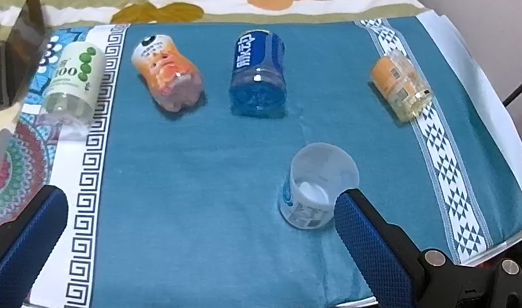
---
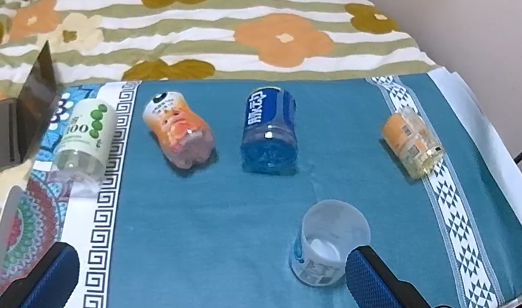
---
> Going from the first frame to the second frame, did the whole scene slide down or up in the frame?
Down.
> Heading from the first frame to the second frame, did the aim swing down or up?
Up.
